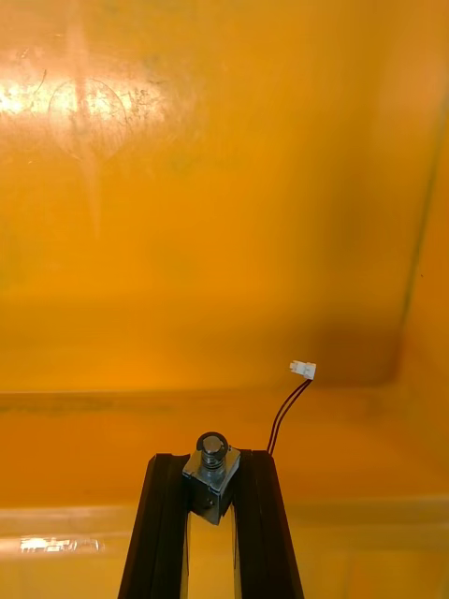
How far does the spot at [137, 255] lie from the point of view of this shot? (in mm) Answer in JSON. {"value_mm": 171}
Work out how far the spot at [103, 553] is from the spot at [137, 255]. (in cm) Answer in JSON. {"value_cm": 12.7}
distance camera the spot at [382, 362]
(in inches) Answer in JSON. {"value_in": 7.8}
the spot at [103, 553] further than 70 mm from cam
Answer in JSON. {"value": true}
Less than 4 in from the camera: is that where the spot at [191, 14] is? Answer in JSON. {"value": false}
